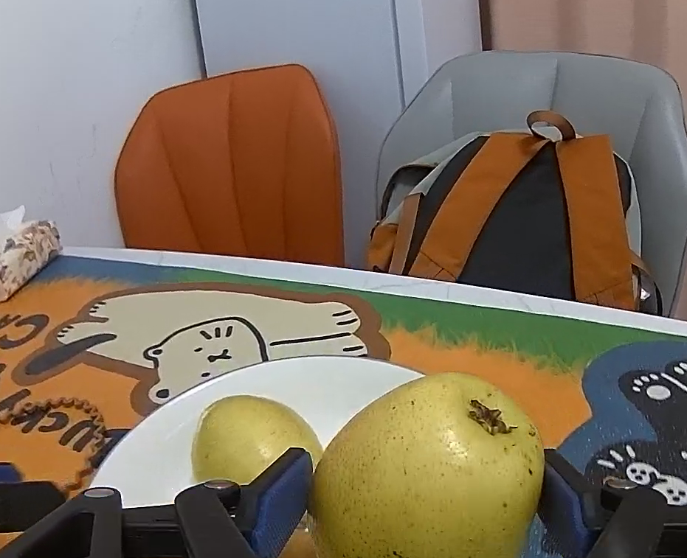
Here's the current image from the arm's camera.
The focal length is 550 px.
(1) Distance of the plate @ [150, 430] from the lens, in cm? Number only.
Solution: 28.4
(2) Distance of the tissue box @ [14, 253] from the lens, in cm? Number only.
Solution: 61.1
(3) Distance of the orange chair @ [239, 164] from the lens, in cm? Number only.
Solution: 110.4
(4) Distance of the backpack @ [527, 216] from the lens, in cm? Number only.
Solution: 63.2
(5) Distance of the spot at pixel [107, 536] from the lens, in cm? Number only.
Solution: 7.5
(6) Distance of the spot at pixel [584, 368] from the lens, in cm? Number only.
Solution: 32.8
